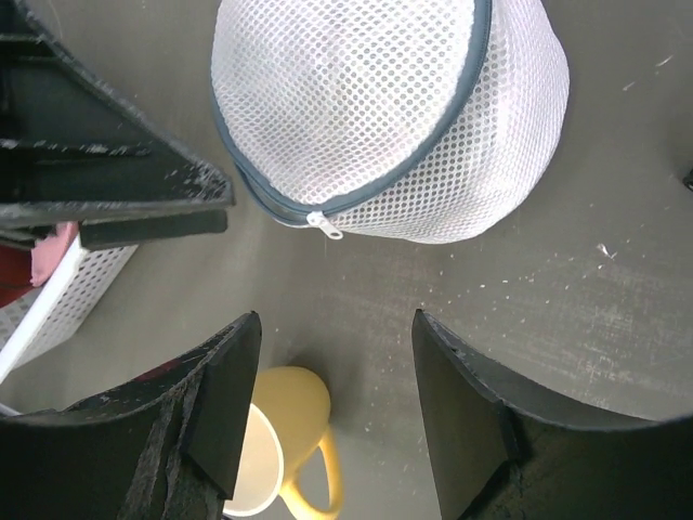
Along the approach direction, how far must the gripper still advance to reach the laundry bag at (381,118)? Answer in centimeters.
9 cm
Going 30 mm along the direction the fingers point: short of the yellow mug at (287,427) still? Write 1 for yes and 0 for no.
0
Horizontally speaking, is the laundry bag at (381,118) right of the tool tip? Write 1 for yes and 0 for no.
1
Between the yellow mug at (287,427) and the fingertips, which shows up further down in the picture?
the yellow mug at (287,427)
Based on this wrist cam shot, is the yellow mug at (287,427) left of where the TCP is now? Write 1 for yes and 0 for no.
1
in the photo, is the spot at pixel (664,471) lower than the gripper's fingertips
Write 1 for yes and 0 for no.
1
